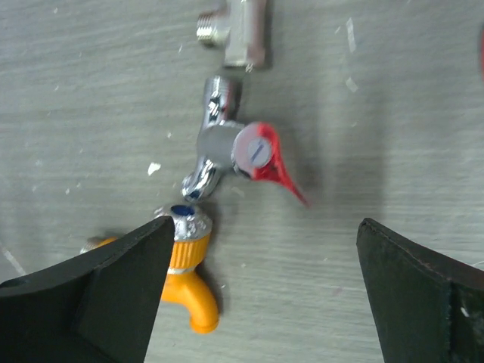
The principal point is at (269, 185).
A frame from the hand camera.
Tell me the coordinates of the small silver fitting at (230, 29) in the camera's frame of reference, where the axes are x right, y down, z forward, in centimeters.
Answer: (-2.1, -8.4, 17.5)
From the spot where the gripper fingertips meet, where is the orange-yellow faucet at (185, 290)? I want three numbers in centimeters, along the camera axes x right, y down, z forward.
Answer: (-5.2, 5.1, 6.4)
